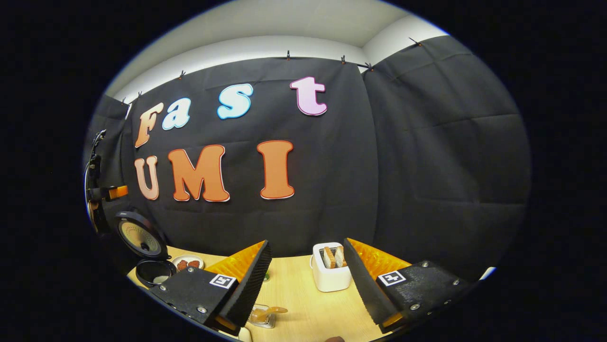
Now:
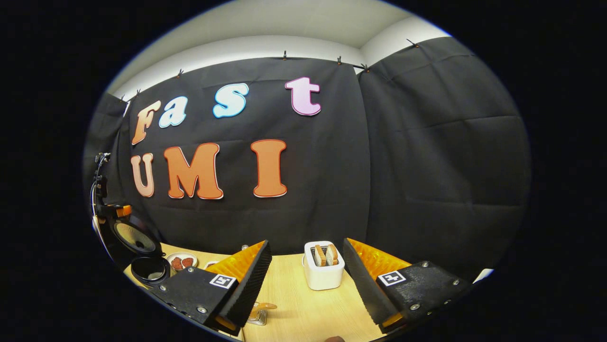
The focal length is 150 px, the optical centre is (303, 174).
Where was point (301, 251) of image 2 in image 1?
[309, 252]
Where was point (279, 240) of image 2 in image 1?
[286, 242]
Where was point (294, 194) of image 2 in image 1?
[301, 195]
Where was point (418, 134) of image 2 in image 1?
[425, 133]
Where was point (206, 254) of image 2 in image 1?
[213, 256]
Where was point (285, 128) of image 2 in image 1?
[292, 129]
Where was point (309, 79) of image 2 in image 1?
[314, 79]
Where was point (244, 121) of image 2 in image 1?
[250, 122]
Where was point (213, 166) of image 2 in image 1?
[218, 168]
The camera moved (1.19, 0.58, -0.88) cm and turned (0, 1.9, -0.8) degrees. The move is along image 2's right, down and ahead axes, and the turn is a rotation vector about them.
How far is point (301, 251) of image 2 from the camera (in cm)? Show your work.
In image 1: (309, 252)
Lens distortion: too large to triangulate
Estimated depth: about 73.3 cm
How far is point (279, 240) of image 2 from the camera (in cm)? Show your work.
In image 1: (286, 242)
Lens distortion: too large to triangulate
Estimated depth: about 71.6 cm
